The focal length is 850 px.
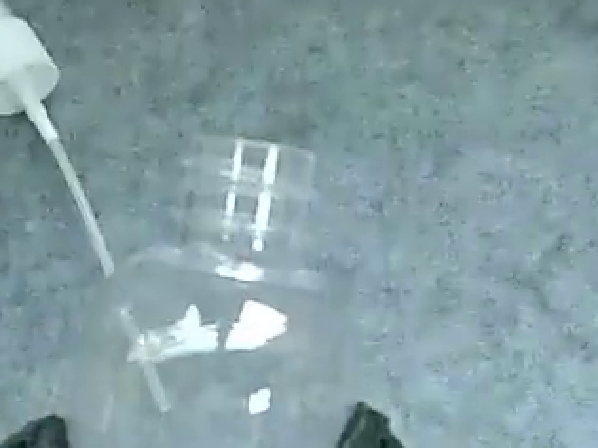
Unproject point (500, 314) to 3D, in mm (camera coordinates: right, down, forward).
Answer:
(58, 26, 252)

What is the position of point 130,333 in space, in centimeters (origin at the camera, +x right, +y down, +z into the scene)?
(-4.7, 3.1, 23.5)

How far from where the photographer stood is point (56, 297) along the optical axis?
0.775 ft

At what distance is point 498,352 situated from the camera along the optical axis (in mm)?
250

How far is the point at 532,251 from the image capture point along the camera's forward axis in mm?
257

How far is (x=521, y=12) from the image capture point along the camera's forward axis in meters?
0.272

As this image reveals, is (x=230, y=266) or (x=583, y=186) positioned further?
(x=583, y=186)

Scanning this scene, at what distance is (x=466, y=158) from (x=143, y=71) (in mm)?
99

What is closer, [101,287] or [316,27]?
[101,287]

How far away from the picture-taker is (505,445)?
0.245m

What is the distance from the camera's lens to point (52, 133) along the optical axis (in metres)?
0.241

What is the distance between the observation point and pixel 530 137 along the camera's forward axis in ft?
0.867

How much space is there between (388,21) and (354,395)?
0.112 m

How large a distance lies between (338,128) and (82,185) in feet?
0.252

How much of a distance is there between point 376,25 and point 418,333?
9.3cm

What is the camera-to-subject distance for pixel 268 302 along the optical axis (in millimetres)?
240
